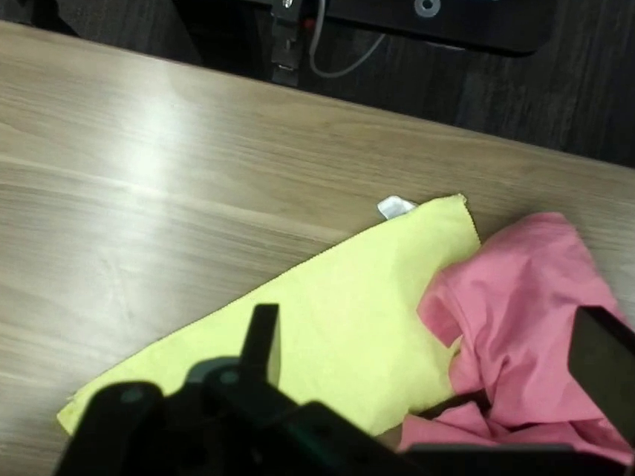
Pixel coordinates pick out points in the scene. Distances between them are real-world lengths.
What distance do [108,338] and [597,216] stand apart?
42.6 centimetres

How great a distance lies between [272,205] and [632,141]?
107.2 cm

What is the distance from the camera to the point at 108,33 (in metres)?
1.196

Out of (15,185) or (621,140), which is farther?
(621,140)

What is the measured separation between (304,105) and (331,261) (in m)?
0.132

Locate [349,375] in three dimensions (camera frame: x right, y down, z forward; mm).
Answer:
(27, 116, 455)

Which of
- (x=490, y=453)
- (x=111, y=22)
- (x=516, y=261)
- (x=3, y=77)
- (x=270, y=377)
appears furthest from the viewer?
(x=111, y=22)

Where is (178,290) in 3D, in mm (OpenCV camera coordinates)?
(-116, 44, 457)

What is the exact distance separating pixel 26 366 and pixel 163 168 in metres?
0.201

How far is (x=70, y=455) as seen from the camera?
3.54 inches

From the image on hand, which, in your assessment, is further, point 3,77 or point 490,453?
point 3,77

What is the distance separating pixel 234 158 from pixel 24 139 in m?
0.171

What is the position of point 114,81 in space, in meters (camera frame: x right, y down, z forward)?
(-0.167, -0.129, 0.452)

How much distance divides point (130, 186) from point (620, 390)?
403mm

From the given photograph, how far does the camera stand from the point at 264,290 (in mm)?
455

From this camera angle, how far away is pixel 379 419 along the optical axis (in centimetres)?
45.7

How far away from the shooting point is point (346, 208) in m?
0.460

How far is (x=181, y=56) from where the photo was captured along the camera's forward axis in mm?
1196

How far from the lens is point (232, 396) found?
107 mm

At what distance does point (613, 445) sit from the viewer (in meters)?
0.426

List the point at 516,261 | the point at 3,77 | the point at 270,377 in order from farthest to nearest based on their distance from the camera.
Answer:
the point at 3,77, the point at 516,261, the point at 270,377

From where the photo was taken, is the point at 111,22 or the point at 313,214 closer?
the point at 313,214

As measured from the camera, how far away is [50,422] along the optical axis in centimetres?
45.6
